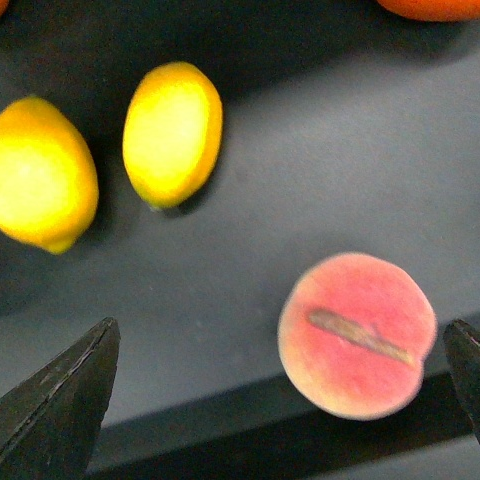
<question>If the gripper moves 100 millimetres forward, will its fingertips overshoot the lemon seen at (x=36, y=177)? Answer yes or no.</question>
<answer>No</answer>
<question>Would you say the gripper sits to the left of the lemon? Answer yes or no.</question>
<answer>No</answer>
